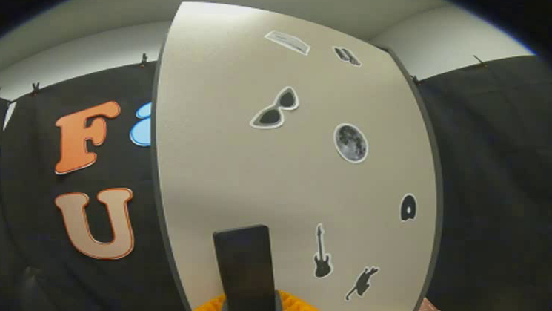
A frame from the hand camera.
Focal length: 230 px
more distant: the spot at pixel <328, 195> or the spot at pixel <204, 265>:
The spot at pixel <328, 195>
depth at the spot at pixel <224, 236>:
11.9 centimetres
nearer of the spot at pixel <238, 267> and the spot at pixel <249, 178>:
The spot at pixel <238, 267>
line length the spot at pixel <249, 178> to the spot at pixel <204, 265>:
7.1 centimetres
the spot at pixel <272, 170> depth value:
15.4 centimetres
Euclidean distance the spot at pixel <323, 197> to the spot at pixel <272, 170>:
4.5 centimetres
the spot at pixel <323, 197> depth:
16.3 centimetres
